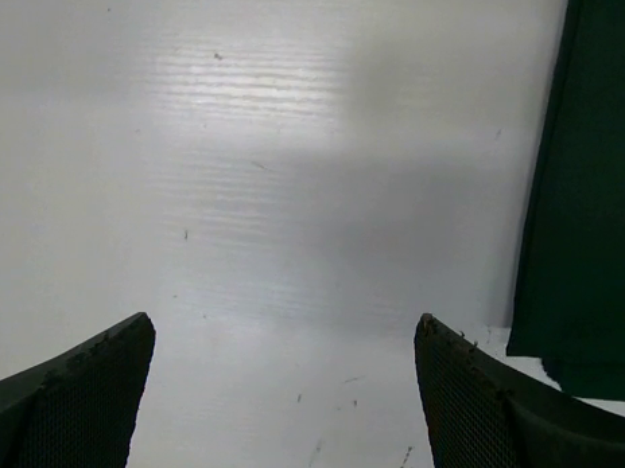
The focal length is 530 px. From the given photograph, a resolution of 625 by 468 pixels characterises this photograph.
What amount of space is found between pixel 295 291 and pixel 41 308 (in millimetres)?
151

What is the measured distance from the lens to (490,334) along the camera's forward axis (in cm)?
28.1

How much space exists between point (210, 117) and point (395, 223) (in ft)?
0.352

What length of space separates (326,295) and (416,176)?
7.8 cm

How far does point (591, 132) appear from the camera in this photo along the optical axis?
24.5cm

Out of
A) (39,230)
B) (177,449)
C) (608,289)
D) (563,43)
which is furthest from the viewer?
(177,449)

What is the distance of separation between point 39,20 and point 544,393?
28.0cm

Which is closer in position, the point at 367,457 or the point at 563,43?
the point at 563,43

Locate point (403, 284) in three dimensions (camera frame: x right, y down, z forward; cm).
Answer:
(4.8, 2.7, 27.9)

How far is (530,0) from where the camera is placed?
9.50 inches

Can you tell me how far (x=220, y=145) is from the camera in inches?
10.64

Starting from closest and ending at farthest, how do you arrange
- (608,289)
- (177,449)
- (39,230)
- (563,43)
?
1. (563,43)
2. (608,289)
3. (39,230)
4. (177,449)

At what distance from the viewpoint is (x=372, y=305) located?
0.284m

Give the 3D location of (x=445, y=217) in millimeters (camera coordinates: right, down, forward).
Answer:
(67, -8, 268)

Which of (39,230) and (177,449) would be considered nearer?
(39,230)

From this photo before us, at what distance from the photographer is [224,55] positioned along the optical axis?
259mm

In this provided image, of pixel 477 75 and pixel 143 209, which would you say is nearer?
pixel 477 75

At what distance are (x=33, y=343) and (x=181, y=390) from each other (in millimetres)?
94

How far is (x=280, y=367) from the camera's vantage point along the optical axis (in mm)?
298

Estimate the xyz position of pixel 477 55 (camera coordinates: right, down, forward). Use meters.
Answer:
(0.076, -0.082, 0.249)

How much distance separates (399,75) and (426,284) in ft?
0.346

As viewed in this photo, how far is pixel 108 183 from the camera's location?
280mm

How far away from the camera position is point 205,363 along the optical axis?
302 mm
